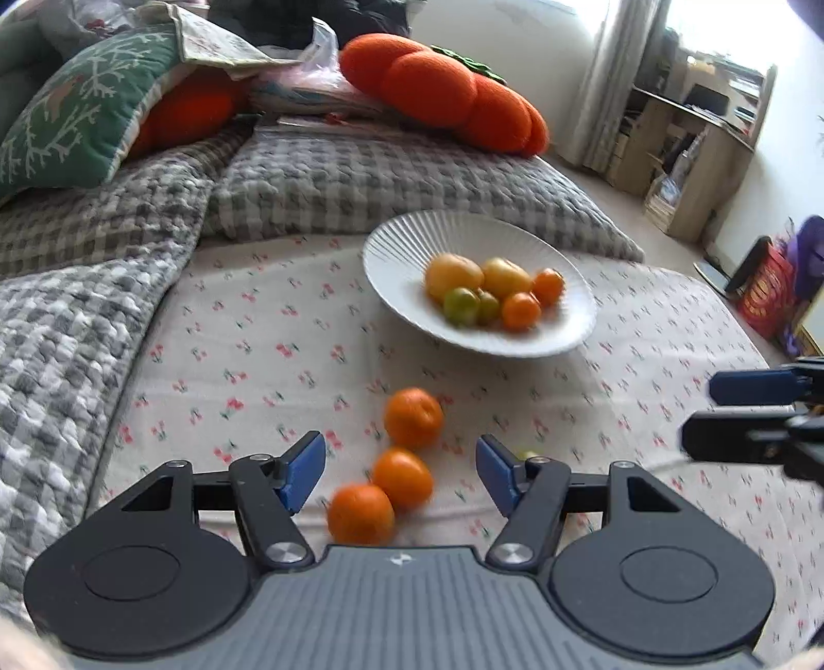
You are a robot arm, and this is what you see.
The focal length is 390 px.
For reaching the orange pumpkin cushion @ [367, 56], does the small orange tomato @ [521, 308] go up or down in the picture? up
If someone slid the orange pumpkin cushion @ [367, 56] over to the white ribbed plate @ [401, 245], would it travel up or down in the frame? down
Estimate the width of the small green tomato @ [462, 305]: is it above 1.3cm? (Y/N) Y
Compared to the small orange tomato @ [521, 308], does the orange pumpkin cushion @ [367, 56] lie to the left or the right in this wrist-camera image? left
